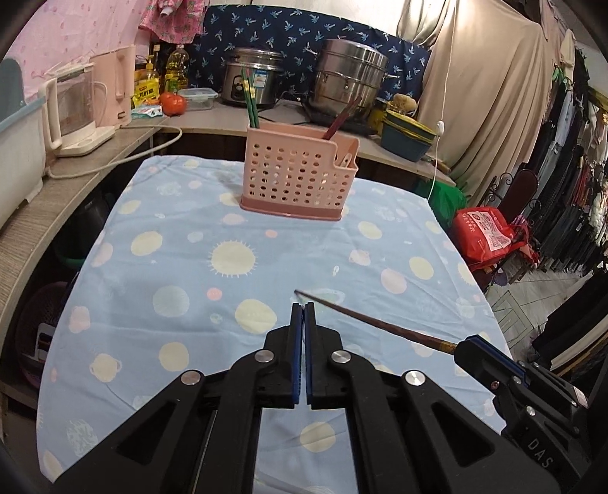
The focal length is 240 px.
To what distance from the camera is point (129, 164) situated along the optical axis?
19.23 inches

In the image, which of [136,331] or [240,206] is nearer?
[136,331]

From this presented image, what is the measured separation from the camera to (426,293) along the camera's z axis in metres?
0.347

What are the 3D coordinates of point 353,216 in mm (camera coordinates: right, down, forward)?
(98, -59, 458)

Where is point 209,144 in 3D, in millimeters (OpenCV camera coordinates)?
(-313, -340, 692)

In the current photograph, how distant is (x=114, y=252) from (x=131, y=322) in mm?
128

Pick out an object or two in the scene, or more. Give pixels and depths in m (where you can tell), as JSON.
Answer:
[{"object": "tomato", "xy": [172, 103], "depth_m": 0.612}, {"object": "rice cooker", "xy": [270, 90], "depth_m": 0.827}, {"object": "steel pot", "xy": [351, 83], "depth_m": 0.710}, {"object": "kettle", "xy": [76, 112]}, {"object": "red bag", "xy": [487, 234], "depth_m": 0.878}, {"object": "pink perforated utensil basket", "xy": [297, 176], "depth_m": 0.368}]

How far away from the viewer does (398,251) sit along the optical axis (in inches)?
16.22

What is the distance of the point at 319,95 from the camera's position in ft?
2.589

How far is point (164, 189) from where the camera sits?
0.400m

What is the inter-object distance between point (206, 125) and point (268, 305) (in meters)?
0.606

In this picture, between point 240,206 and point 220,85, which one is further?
point 220,85

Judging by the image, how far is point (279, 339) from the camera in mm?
93

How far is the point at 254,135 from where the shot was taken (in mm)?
319

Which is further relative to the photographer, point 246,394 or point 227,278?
point 227,278

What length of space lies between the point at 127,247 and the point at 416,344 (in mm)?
434

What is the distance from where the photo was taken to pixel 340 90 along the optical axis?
73.3 centimetres

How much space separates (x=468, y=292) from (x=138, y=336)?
529 millimetres
